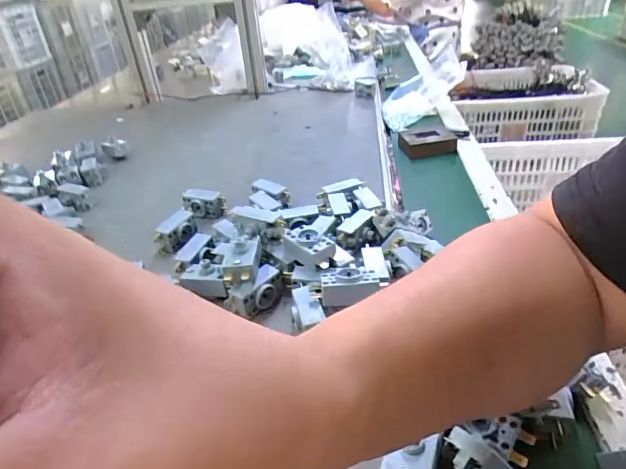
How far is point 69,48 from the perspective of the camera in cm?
228.8

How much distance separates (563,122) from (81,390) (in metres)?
1.517

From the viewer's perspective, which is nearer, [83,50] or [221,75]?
[221,75]

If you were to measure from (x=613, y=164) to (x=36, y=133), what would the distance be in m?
0.976

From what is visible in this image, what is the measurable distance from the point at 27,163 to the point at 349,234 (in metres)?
0.699

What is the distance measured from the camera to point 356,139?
0.720 meters

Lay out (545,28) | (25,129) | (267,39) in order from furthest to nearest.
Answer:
(545,28)
(267,39)
(25,129)

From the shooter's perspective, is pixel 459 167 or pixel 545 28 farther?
pixel 545 28

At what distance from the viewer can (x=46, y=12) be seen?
2.134 meters

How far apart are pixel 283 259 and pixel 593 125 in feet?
4.201

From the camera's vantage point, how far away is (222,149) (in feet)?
2.272

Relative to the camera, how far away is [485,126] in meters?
1.340

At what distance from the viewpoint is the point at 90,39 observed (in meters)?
2.414

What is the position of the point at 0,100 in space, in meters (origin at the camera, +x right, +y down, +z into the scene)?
(-1.408, -0.605, 2.002)

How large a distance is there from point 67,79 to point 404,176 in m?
2.255

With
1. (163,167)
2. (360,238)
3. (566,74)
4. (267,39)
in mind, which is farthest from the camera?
(566,74)

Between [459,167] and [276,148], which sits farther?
[459,167]

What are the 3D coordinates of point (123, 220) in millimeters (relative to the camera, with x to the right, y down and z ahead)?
(-240, -18, 562)

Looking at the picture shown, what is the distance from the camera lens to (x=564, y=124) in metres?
1.321

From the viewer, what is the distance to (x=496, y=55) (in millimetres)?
2340

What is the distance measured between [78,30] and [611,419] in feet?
9.066

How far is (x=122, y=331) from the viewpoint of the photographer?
0.246 feet

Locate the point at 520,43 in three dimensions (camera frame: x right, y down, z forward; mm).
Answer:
(1077, -996, 2311)
